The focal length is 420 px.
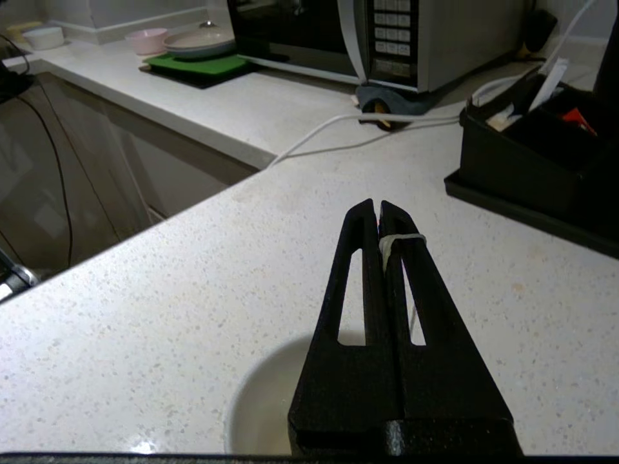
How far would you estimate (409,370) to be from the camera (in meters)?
0.075

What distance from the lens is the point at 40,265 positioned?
155.0 cm

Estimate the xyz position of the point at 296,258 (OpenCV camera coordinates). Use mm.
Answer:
(-11, 25, 408)

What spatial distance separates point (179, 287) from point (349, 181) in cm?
23.0

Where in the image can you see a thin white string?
(387, 246)

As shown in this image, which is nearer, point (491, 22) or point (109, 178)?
point (491, 22)

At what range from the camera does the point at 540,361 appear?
0.930 feet

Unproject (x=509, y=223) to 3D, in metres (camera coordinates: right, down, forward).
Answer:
(0.200, -0.008, 0.405)

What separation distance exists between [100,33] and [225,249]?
1.256 m

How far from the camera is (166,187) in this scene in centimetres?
111.9

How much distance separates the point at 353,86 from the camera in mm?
784

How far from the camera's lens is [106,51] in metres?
1.286

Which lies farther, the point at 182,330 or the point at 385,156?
the point at 385,156

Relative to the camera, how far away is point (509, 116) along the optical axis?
0.434 meters

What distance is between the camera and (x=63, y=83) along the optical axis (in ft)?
4.384

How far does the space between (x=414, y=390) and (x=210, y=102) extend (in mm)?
813

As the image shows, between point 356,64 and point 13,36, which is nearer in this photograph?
point 356,64

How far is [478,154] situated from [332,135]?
0.845 feet
